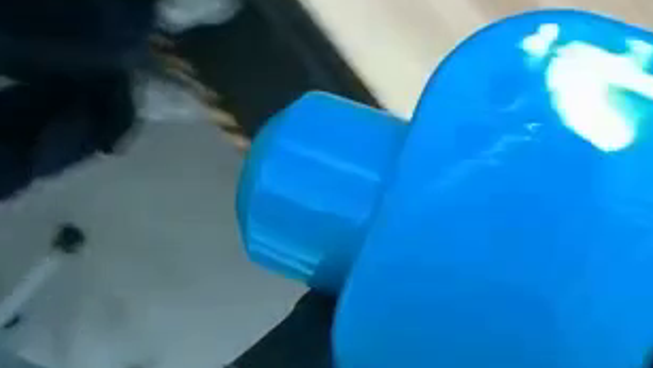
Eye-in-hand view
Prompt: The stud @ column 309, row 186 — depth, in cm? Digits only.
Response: 8.9

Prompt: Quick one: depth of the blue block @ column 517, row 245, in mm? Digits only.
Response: 80

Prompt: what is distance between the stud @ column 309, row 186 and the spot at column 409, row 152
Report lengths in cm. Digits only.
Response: 1.4

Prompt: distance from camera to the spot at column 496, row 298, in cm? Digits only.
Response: 8.0

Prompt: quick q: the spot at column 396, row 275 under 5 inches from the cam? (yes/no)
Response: Yes

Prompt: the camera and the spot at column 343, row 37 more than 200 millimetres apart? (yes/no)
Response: Yes

